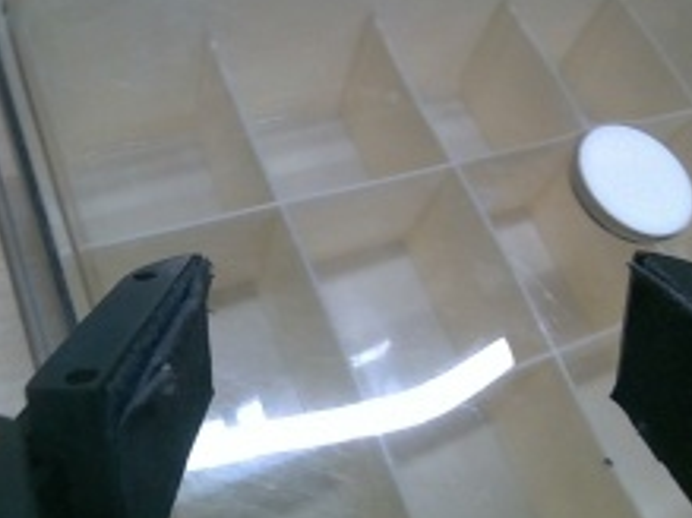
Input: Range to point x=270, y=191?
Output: Around 0.189 m.
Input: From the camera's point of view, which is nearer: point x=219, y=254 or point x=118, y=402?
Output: Point x=118, y=402, it seems.
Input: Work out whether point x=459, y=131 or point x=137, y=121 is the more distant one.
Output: Point x=459, y=131, by depth.
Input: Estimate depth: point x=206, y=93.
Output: Maybe 0.217 m.
